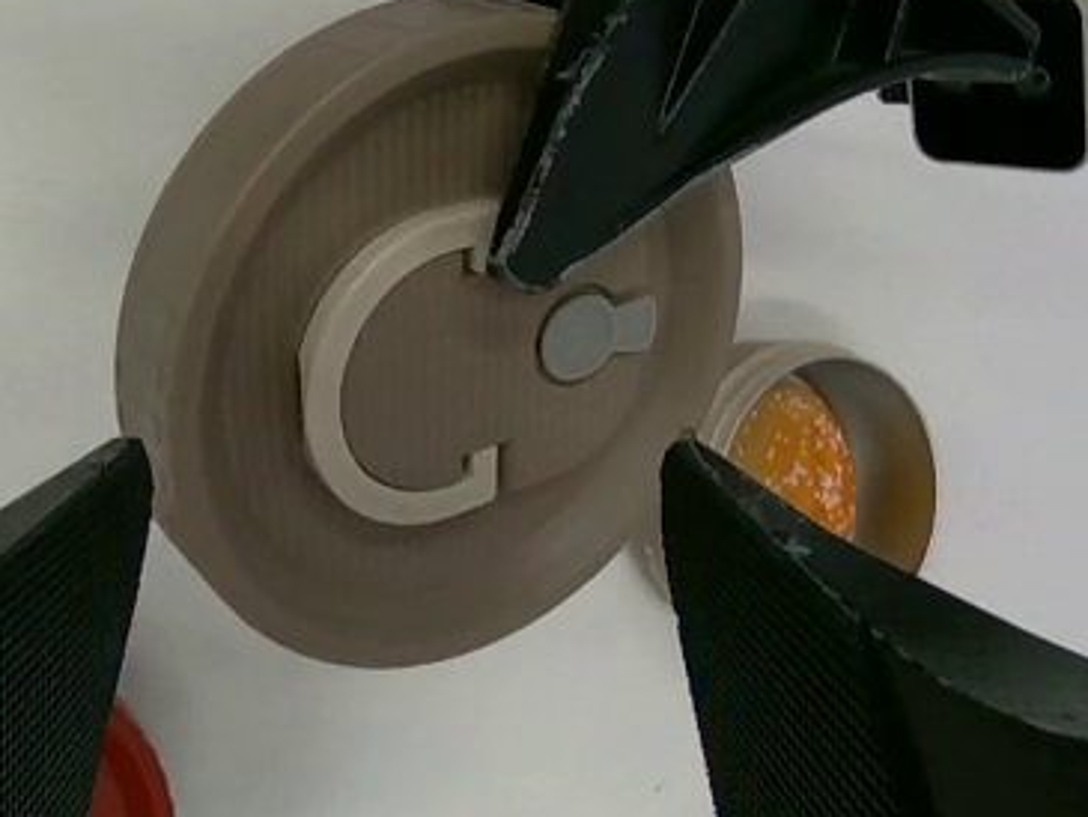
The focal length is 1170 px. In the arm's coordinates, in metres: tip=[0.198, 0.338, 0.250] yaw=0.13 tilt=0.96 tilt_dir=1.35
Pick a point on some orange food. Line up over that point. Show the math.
Orange food: pixel (803, 451)
Going straight down, the gripper lands at: (310, 439)
Gap right in the image ≈ 0.248 m
Gap up in the image ≈ -0.031 m
Image right, in the arm's axes = (cos(yaw), sin(yaw)) = (cos(0.13), sin(0.13)) = (0.992, 0.130)
Image up, in the arm's axes = (-sin(yaw), cos(yaw)) = (-0.130, 0.992)
Move = gap right × image right + gap up × image up = 0.248 × (0.992, 0.130) + (-0.031) × (-0.130, 0.992) = (0.250, 0.001) m
Target = tip + move = (0.198, 0.338) + (0.250, 0.001) = (0.448, 0.339) m
Length of the move = √(0.250² + 0.001²) = 0.250 m
Lined up before the move (within 0.02 m)? 0.250 ≥ 0.02, so no
